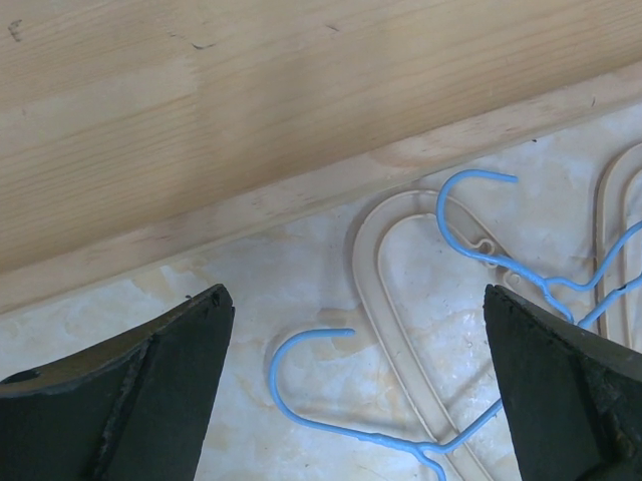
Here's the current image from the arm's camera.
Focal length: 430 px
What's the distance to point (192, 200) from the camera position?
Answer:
9.3 in
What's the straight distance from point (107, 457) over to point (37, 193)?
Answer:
7.8 in
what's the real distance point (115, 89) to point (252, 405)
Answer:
7.2 in
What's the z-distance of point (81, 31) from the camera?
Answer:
9.2 in
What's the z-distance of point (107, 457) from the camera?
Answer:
3.1 in
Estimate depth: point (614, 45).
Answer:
9.4 in
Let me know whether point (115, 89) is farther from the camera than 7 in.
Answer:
yep
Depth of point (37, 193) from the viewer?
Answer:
9.2 in
